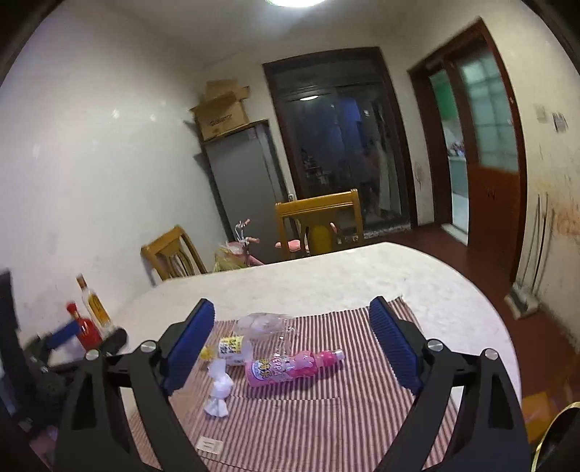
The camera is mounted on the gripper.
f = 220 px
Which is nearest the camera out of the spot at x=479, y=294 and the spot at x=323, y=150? the spot at x=479, y=294
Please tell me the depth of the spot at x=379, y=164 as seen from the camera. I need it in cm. 270 cm
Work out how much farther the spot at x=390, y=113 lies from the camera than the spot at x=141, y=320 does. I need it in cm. 161 cm
